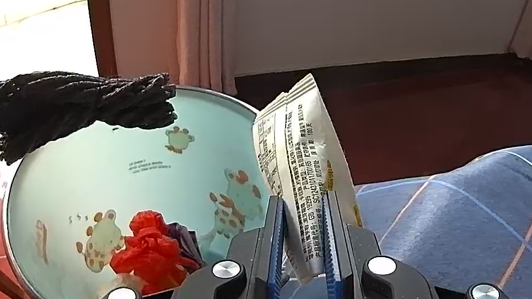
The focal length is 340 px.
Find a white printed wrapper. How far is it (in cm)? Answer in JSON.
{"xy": [300, 156], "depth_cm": 13.2}
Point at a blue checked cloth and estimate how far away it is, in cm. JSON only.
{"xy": [505, 218], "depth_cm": 19.8}
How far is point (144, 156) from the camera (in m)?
0.313
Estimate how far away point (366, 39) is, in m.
1.443
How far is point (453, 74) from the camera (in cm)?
186.4
